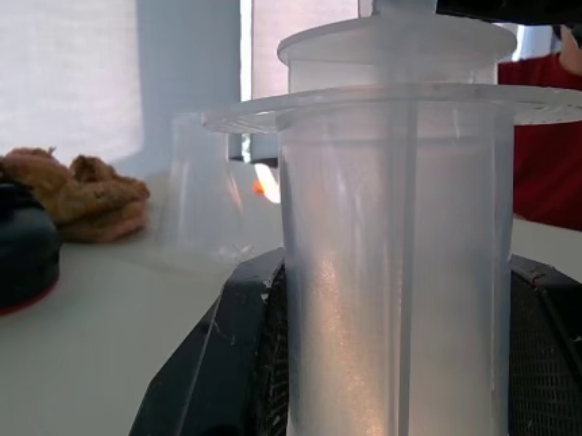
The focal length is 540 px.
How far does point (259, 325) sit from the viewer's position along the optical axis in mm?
74

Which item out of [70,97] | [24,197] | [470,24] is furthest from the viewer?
[70,97]

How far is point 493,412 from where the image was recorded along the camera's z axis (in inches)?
3.19

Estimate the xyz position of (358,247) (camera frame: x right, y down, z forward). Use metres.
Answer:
(0.010, 0.005, 0.079)

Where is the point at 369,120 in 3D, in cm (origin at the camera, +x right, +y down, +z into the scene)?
(1.1, -1.4, 7.5)

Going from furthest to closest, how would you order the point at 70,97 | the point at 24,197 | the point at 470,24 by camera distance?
the point at 70,97 → the point at 24,197 → the point at 470,24

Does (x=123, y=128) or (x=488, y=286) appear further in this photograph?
(x=123, y=128)

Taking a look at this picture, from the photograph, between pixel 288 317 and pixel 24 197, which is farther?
pixel 24 197

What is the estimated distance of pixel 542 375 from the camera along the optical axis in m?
0.07

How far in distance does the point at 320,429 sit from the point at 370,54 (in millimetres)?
61

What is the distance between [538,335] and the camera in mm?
71

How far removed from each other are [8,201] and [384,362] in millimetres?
451

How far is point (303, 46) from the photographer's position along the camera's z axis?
0.269ft

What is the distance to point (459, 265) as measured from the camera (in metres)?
0.08

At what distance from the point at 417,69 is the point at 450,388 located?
0.05m

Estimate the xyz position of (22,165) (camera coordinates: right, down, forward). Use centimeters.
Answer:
(-25.3, -5.0, 52.2)

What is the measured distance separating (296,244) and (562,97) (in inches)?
1.82

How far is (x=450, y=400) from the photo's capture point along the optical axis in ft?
0.26

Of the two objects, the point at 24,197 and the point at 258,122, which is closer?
the point at 258,122

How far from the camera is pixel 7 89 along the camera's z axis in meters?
0.79

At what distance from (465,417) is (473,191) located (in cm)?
3.6

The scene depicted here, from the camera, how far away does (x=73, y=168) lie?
625 millimetres

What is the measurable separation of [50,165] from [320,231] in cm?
50.9
